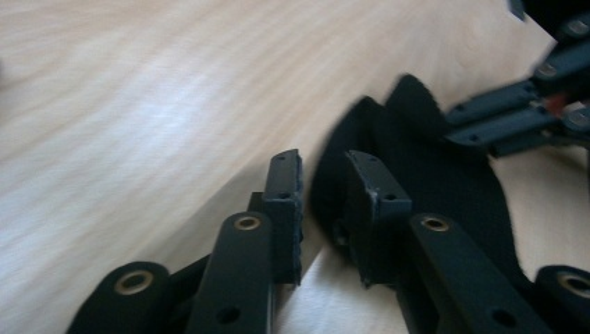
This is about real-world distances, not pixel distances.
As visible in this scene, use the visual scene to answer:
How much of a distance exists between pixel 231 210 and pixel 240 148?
0.081ft

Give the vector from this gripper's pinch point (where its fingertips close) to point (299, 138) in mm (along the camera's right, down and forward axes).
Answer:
(-8, -19, 12)

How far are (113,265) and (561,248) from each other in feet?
0.700

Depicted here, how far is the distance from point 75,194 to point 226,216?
43 millimetres

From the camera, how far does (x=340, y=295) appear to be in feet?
0.336

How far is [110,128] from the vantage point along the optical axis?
0.096m

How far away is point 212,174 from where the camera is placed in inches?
4.08

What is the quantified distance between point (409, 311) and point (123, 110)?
0.103m

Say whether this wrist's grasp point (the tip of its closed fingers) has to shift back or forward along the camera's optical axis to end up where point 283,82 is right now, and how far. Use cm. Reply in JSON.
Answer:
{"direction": "forward", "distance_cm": 2.2}

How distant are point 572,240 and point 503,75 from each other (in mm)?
129

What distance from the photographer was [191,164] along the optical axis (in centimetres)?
10.2

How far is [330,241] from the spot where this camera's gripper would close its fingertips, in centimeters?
2.2

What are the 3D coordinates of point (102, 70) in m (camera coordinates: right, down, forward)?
(-0.067, -0.034, 0.104)

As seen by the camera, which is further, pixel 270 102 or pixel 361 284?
pixel 270 102

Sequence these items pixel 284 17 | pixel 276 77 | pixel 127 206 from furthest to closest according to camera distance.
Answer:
pixel 284 17 > pixel 276 77 > pixel 127 206

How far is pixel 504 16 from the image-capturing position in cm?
29.8

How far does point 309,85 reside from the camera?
142mm

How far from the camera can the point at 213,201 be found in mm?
100

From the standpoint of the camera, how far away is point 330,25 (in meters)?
0.170

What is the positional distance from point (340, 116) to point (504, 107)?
76mm

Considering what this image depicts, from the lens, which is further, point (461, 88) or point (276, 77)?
point (461, 88)

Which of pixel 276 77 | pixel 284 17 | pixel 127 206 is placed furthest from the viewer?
pixel 284 17

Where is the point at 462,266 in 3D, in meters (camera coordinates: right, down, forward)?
(0.031, 0.018, 0.056)

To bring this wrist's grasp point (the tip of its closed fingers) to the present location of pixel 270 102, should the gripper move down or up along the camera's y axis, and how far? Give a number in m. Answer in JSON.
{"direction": "up", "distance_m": 0.035}

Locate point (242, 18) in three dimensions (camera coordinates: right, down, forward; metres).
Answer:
(-0.025, -0.071, 0.143)

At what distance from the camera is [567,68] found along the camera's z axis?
12.8 cm

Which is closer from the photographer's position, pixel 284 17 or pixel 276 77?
pixel 276 77
